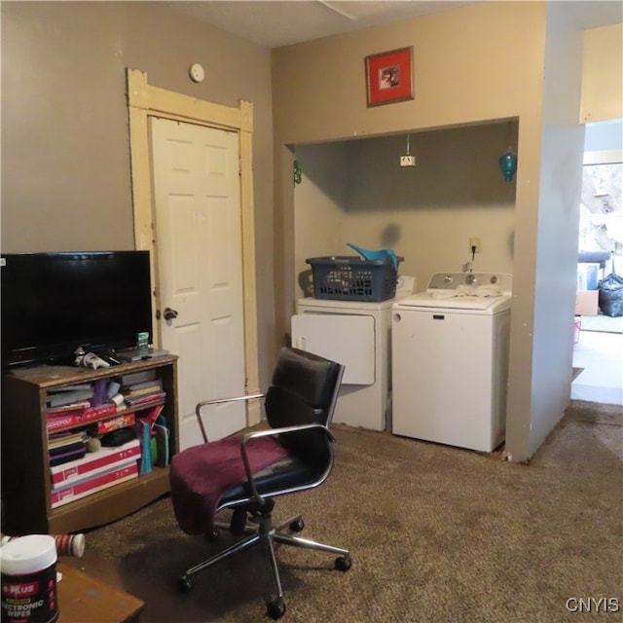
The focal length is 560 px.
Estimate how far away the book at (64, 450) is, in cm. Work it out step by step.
Edge pixels: (49, 456), (85, 447)
Real size: about 15.4 cm
Size in the image = sqrt((85 - 49)^2 + (456 - 447)^2) = 37 px
Depth = focal length * real size / size in the image = 560 * 15.4 / 37 = 233.1 cm
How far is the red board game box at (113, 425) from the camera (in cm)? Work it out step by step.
Edge pixels: (91, 431), (135, 417)
Real size: about 21.0 cm
Size in the image = sqrt((135 - 91)^2 + (431 - 417)^2) = 46 px
Depth = focal length * real size / size in the image = 560 * 21.0 / 46 = 255.7 cm
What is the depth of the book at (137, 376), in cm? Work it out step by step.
Edge pixels: (121, 381), (156, 374)
Real size: about 17.3 cm
Size in the image = sqrt((156 - 121)^2 + (381 - 374)^2) = 36 px
Depth = focal length * real size / size in the image = 560 * 17.3 / 36 = 269.1 cm
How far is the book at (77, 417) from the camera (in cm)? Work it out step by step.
Edge pixels: (46, 424), (117, 407)
Real size: about 31.0 cm
Size in the image = sqrt((117 - 46)^2 + (424 - 407)^2) = 73 px
Depth = focal length * real size / size in the image = 560 * 31.0 / 73 = 237.8 cm
